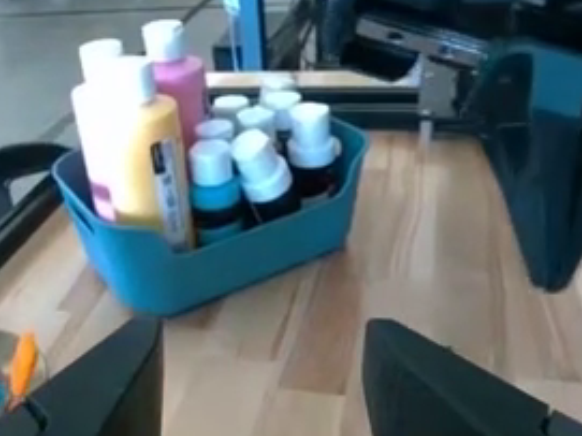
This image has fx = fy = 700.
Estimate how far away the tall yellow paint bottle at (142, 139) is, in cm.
41.5
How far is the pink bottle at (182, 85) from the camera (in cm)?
47.1
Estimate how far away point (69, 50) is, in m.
4.319
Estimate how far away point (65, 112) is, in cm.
341.7
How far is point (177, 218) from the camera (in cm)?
43.4
